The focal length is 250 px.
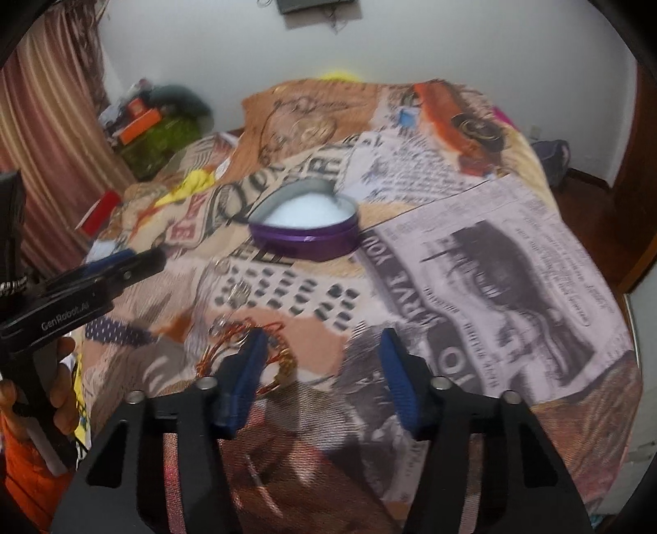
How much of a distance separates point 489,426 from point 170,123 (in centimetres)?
184.3

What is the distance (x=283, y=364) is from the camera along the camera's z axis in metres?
0.145

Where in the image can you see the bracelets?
[285, 361]

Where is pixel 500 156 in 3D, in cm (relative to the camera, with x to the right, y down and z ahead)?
(41.6, -26.5, 43.0)

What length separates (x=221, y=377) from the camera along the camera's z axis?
7.9 centimetres

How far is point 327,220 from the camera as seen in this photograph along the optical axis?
23.2cm

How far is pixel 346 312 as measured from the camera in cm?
18.1

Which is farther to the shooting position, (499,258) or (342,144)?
(342,144)

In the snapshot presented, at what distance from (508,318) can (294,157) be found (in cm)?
38.5

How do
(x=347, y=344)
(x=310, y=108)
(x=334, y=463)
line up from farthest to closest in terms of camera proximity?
(x=310, y=108) → (x=347, y=344) → (x=334, y=463)

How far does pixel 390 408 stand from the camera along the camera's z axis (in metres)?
0.110

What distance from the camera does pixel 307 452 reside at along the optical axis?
95mm

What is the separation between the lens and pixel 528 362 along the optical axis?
0.113 m

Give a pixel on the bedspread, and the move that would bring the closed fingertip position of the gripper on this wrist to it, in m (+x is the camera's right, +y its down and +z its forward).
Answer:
(472, 263), offset (0.126, -0.043, 0.054)

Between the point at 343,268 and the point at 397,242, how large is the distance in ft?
0.179

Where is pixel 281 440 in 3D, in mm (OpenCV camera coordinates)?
(-19, 82, 103)

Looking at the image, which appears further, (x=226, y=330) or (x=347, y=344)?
(x=226, y=330)

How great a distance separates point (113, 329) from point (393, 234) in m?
0.337

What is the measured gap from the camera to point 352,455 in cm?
9.3
